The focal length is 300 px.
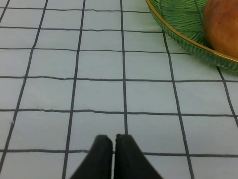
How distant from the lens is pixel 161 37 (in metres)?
0.336

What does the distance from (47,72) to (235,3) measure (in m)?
0.188

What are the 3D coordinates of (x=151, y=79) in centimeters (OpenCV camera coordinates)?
(3.1, -1.0, 29.1)

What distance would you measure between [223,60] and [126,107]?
0.312 ft

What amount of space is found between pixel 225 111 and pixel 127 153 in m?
0.194

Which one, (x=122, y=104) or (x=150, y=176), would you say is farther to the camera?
(x=122, y=104)

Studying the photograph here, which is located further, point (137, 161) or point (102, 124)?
point (102, 124)

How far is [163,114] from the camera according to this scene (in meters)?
0.264

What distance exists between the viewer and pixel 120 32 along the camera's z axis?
1.108ft

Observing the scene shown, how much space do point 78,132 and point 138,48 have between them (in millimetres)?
122

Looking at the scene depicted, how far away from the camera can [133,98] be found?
274 millimetres

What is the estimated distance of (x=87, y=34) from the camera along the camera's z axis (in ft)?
1.091

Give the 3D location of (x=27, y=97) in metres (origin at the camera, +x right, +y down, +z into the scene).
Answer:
(-0.082, 0.007, 0.268)

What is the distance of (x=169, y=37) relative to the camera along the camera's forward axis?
0.336 meters

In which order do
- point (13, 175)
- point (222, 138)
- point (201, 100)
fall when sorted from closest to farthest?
point (13, 175) < point (222, 138) < point (201, 100)

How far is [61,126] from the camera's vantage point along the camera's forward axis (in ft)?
0.817

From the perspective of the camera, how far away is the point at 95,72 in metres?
0.293

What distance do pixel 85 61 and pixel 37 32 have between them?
70mm

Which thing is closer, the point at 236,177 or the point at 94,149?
the point at 94,149

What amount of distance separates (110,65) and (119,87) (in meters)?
0.029

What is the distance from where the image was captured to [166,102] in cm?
27.4

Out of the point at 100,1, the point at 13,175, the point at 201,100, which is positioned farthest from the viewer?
the point at 100,1

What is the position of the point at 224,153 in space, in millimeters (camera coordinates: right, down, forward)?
(83, 50, 242)
